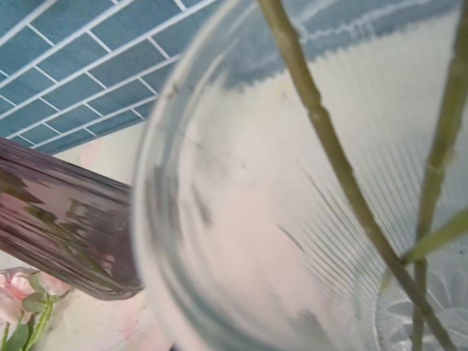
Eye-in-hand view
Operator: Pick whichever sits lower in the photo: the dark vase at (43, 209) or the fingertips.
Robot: the fingertips
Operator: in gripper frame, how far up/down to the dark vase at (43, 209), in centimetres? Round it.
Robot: down 6
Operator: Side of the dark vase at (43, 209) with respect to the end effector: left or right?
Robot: left
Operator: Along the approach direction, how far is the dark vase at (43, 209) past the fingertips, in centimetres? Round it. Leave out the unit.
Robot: 14
